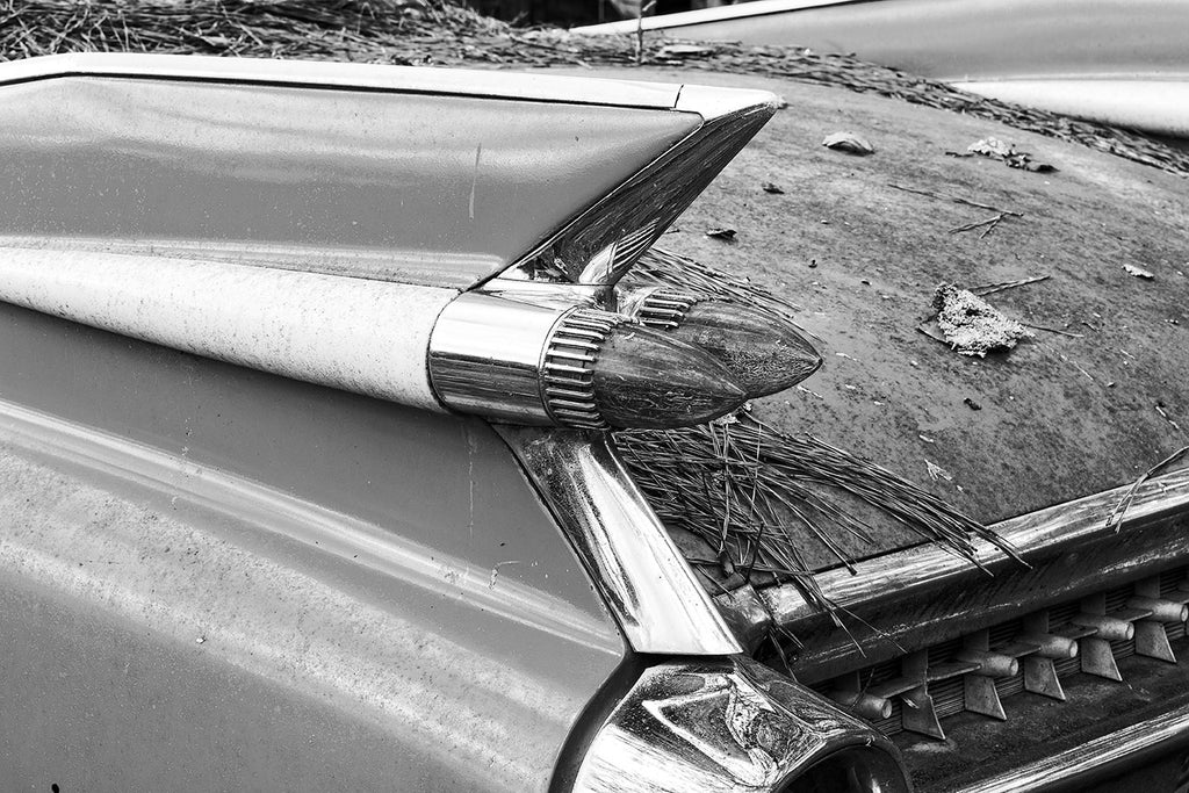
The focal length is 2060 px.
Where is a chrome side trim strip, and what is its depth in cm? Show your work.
Location: (622, 542)
Opposite edges: (534, 429), (705, 654)
Size in the image = sqrt((705 - 534)^2 + (654 - 429)^2) = 283 px
Physical size: about 20.5 cm
Depth = focal length * physical size / size in the image = 2060 * 20.5 / 283 = 149.2 cm
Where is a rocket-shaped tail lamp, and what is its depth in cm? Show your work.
Location: (573, 367)
Opposite edges: (430, 346), (746, 394)
Size in the image = sqrt((746 - 430)^2 + (394 - 346)^2) = 320 px
Physical size: about 22.3 cm
Depth = focal length * physical size / size in the image = 2060 * 22.3 / 320 = 143.6 cm
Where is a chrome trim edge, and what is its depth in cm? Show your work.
Location: (648, 193)
Opposite edges: (501, 279), (770, 93)
Size in the image = sqrt((770 - 501)^2 + (279 - 93)^2) = 327 px
Physical size: about 23.8 cm
Depth = focal length * physical size / size in the image = 2060 * 23.8 / 327 = 149.9 cm
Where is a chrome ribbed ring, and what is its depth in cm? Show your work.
Location: (576, 367)
Opposite edges: (566, 426), (585, 308)
Size in the image = sqrt((585 - 566)^2 + (426 - 308)^2) = 120 px
Physical size: about 8.3 cm
Depth = focal length * physical size / size in the image = 2060 * 8.3 / 120 = 142.5 cm
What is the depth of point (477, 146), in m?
1.556
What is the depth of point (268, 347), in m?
1.595
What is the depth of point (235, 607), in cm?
166.0
